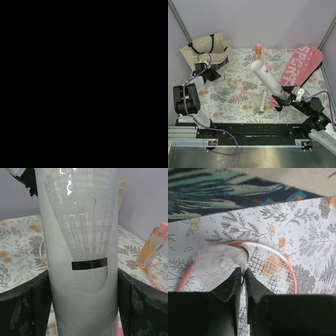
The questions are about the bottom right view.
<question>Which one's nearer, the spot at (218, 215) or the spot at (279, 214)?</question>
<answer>spot at (218, 215)</answer>
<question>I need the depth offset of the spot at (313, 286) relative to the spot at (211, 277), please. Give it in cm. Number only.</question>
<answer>18.9</answer>
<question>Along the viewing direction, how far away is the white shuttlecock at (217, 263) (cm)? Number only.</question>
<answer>18.0</answer>
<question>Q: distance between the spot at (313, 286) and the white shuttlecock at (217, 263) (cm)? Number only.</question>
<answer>29.8</answer>
